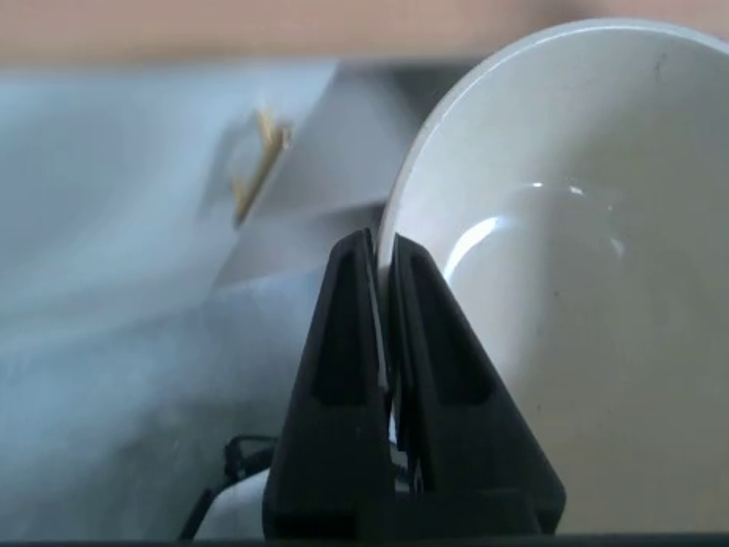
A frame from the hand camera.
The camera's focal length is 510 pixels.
- Please report the distance between the lens and point x=232, y=206.
1. 19.8 centimeters
2. 13.1 centimeters
3. 45.3 centimeters
4. 29.9 centimeters
- 3.
- Of point x=25, y=163 and point x=710, y=417, which is a longer way from the camera?
1. point x=710, y=417
2. point x=25, y=163
- 2.
- Which sits further from the lens, point x=358, y=28 or point x=295, y=210?
1. point x=295, y=210
2. point x=358, y=28
- 1.
- Which one is less deep in the scene, point x=55, y=88 or point x=563, y=339?
1. point x=55, y=88
2. point x=563, y=339
- 2.
